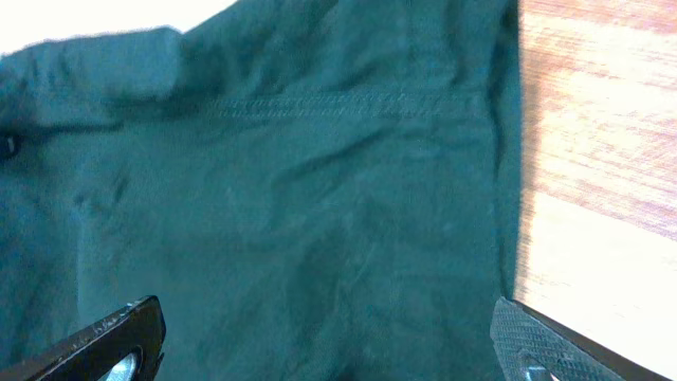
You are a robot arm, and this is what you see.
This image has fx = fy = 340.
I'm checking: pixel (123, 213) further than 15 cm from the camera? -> yes
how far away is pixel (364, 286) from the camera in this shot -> 18.0 cm
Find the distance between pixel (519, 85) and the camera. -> 17.7 cm
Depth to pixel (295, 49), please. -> 21.6 cm
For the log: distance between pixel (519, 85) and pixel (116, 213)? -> 26.5 cm
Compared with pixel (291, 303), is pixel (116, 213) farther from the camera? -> yes
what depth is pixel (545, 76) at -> 17.5 cm
